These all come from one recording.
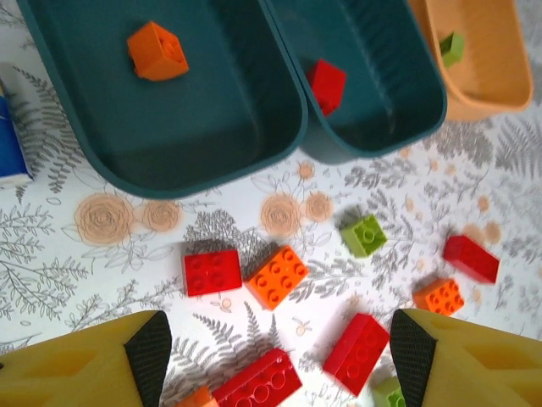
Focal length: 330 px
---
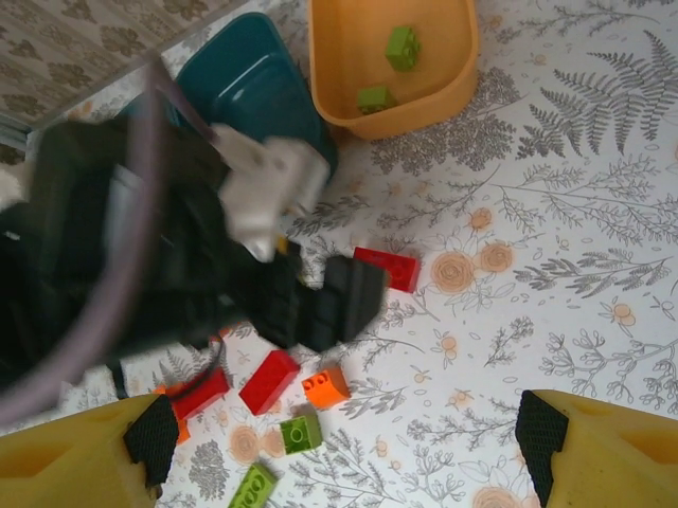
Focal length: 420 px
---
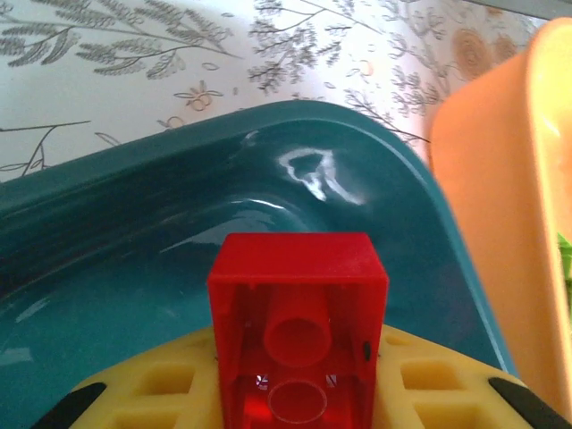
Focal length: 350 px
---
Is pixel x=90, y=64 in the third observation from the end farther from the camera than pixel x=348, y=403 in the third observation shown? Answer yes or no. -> yes
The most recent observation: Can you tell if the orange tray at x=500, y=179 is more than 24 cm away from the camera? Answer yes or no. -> no
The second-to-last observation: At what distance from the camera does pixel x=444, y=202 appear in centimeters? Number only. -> 40.2
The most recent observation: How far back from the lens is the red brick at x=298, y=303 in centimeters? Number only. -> 6.6
